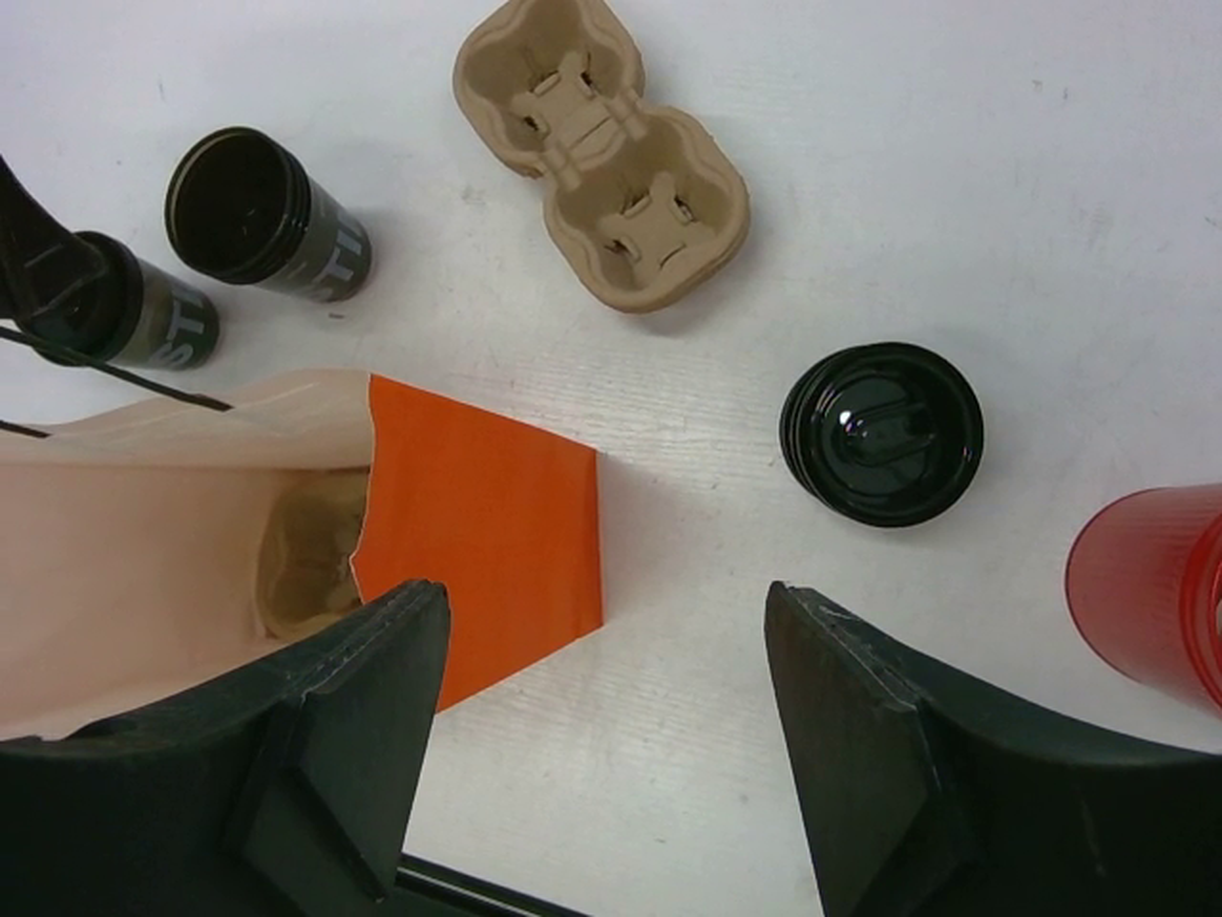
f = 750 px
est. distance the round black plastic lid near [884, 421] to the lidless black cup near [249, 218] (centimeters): 38.0
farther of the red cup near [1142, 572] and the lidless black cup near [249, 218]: lidless black cup
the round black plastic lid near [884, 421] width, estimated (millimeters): 96
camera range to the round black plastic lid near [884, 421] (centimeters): 38.0
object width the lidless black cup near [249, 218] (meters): 0.078
